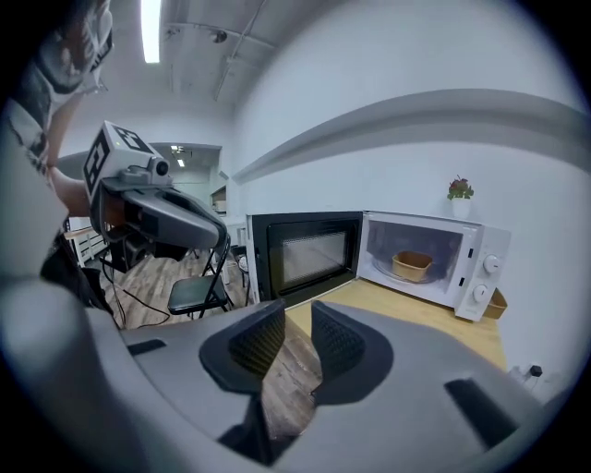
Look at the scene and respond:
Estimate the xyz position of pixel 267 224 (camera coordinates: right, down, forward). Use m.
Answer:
(-0.056, -0.016, 0.265)

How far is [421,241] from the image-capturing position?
502mm

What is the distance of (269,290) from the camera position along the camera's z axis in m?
0.295

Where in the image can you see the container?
(413, 266)

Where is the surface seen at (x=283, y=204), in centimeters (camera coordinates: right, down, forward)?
(-13.2, -29.5, 144.9)

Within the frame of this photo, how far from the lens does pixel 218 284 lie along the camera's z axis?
92.2 cm

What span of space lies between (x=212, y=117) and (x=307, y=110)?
2779 millimetres

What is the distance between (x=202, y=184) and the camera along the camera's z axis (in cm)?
390.7

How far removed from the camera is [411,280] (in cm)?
34.9

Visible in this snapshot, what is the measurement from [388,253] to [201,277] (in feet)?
4.365

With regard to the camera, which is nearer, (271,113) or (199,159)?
(271,113)

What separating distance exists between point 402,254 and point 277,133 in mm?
1350

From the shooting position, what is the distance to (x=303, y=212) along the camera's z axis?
305mm

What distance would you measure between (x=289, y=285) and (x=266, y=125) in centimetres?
166.2

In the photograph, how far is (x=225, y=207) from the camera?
10.065 ft

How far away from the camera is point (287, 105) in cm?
99.0

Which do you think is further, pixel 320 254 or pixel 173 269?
pixel 173 269

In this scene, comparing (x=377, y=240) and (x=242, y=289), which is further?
(x=242, y=289)
